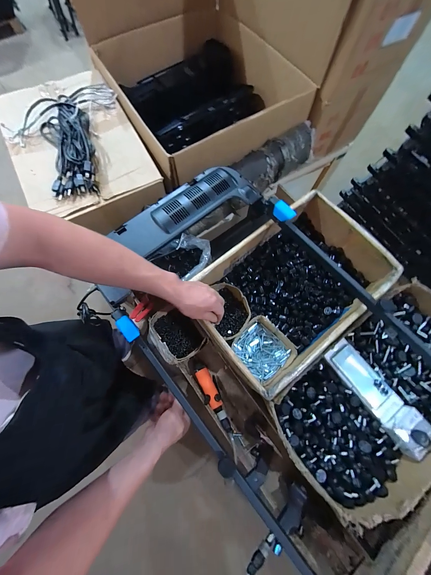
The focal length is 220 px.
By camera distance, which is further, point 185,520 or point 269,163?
point 185,520

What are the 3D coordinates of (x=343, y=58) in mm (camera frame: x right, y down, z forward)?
(359, -639, 618)

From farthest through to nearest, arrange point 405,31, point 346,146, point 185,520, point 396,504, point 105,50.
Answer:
point 185,520 → point 346,146 → point 105,50 → point 405,31 → point 396,504

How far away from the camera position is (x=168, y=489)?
1.250 m

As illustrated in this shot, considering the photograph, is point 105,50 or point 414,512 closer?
point 414,512

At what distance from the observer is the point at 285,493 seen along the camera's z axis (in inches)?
24.86

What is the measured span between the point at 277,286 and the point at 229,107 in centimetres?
70.9

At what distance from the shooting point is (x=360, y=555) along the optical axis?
1.926ft

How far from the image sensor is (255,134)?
0.702m

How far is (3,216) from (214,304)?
36.8 cm

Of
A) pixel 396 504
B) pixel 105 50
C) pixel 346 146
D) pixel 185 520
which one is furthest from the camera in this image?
pixel 185 520

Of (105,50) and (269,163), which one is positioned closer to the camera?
(269,163)

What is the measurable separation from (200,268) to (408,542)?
2.489 ft

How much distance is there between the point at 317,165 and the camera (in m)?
0.985

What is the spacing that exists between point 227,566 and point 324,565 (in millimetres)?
816

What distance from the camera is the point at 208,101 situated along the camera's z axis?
0.854 meters

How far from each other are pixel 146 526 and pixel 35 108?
1788mm

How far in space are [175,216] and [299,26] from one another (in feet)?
2.775

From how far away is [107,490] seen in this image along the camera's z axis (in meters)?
0.387

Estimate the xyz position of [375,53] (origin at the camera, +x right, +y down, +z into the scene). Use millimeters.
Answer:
(451, -659, 624)

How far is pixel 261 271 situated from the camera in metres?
0.748

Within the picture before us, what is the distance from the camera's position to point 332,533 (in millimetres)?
585

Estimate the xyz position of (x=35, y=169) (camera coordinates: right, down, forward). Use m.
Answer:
(-0.511, -0.335, 0.629)
